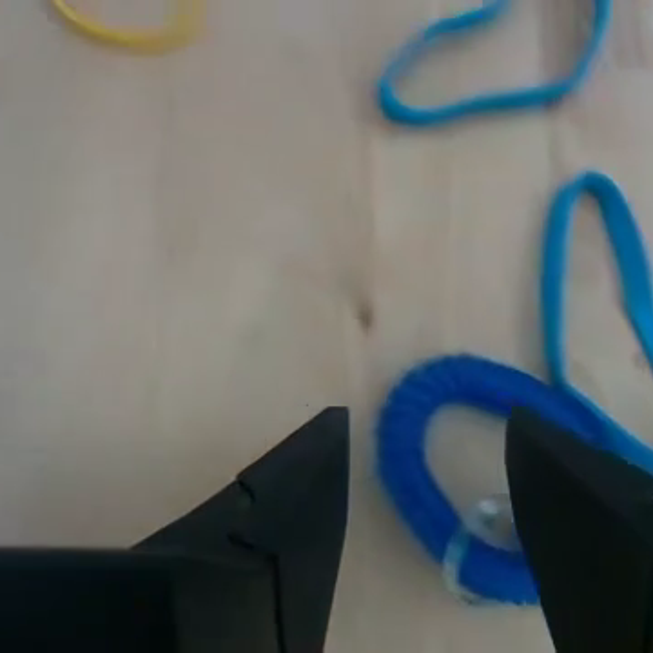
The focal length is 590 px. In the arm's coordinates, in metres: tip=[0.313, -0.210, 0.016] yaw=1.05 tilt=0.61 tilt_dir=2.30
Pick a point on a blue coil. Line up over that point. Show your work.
Blue coil: pixel (419, 461)
Spot straight below the gripper: (403, 438)
Error right in the image ≈ 0.003 m
Error up in the image ≈ -0.005 m
Image right, in the arm's axes = (cos(yaw), sin(yaw)) = (cos(1.05), sin(1.05)) = (0.498, 0.867)
Image up, in the arm's axes = (-sin(yaw), cos(yaw)) = (-0.867, 0.498)
Move = error right × image right + error up × image up = 0.003 × (0.498, 0.867) + (-0.005) × (-0.867, 0.498) = (0.006, 0.000) m
Goal = tip + move = (0.313, -0.210) + (0.006, 0.000) = (0.319, -0.210) m
Length of the move = √(0.006² + 0.000²) = 0.006 m
Already lined up (within 0.02 m)? 0.006 < 0.02, so yes
